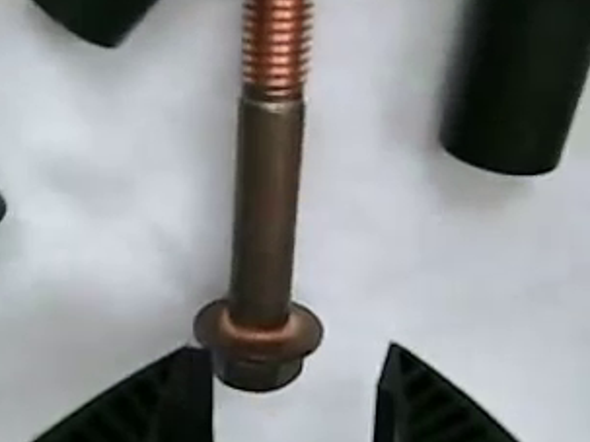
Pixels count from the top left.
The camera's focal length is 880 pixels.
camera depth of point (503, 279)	15 centimeters
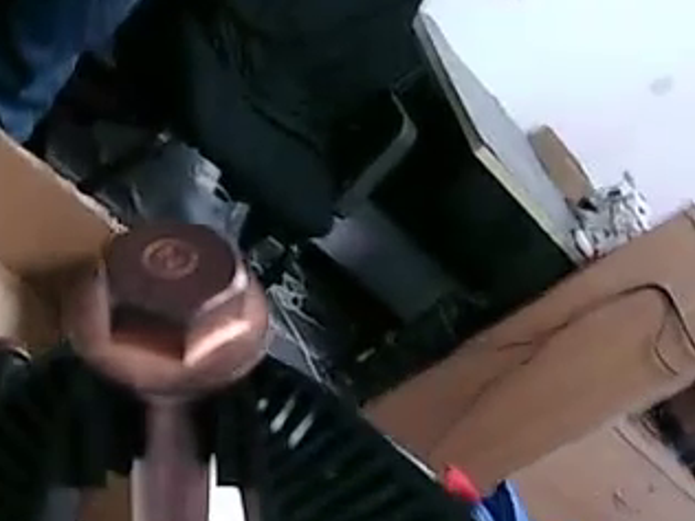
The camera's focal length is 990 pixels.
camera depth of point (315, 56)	184 centimeters
